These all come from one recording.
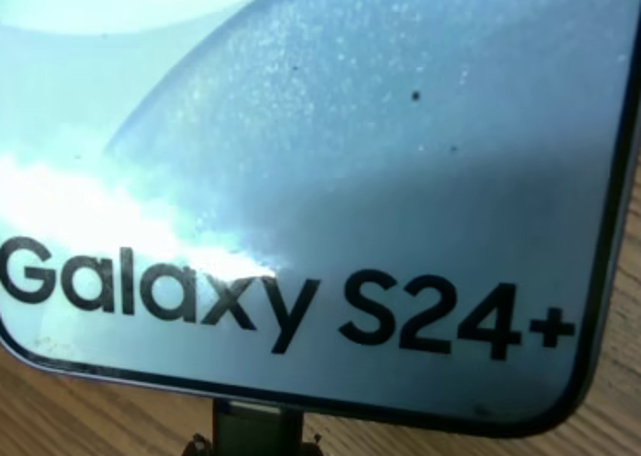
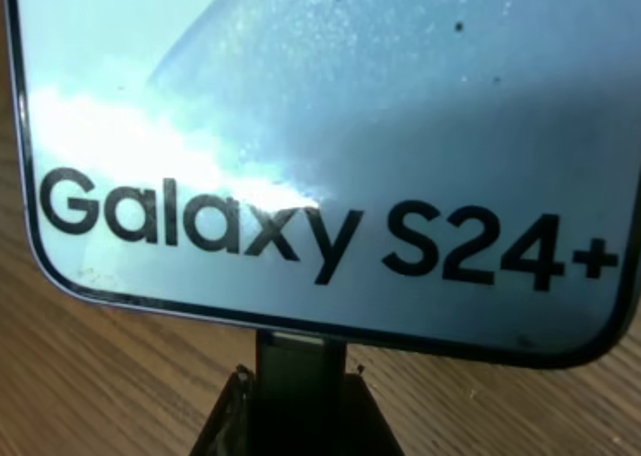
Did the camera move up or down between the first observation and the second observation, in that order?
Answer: down
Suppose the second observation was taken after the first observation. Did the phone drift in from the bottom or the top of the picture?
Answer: the bottom
